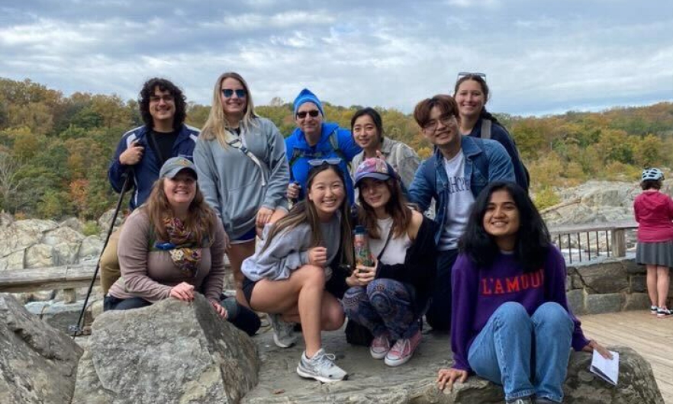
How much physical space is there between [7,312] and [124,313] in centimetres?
57

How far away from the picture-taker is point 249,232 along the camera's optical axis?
3.28 metres

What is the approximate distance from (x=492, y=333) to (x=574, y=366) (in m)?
0.50

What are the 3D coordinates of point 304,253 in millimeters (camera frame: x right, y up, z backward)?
(-141, -230, -2717)

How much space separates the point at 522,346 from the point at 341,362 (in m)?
0.94

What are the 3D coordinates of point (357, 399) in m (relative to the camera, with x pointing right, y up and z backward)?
(0.08, -0.76, -2.33)

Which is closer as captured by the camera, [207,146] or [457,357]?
[457,357]

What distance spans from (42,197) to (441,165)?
23340 mm

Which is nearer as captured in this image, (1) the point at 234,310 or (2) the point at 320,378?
(2) the point at 320,378

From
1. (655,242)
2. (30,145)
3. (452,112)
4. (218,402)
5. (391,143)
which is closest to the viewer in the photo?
(218,402)

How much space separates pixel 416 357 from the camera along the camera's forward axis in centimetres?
279

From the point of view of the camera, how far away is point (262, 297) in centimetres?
275

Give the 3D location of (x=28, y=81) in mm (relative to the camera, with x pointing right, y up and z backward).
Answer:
(-18157, 7132, -35938)

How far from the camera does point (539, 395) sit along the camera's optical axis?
85.4 inches

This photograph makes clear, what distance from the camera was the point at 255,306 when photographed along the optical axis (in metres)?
2.81

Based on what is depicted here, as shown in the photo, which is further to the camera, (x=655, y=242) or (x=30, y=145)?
(x=30, y=145)

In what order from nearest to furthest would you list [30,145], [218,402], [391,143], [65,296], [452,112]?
[218,402] < [452,112] < [391,143] < [65,296] < [30,145]

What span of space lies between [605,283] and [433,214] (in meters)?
3.44

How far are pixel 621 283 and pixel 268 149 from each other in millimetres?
4464

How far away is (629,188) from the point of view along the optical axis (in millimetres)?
20750

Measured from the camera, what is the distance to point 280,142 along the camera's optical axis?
10.8 ft

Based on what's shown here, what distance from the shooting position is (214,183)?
319 centimetres

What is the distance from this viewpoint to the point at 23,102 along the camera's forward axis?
34.8 metres
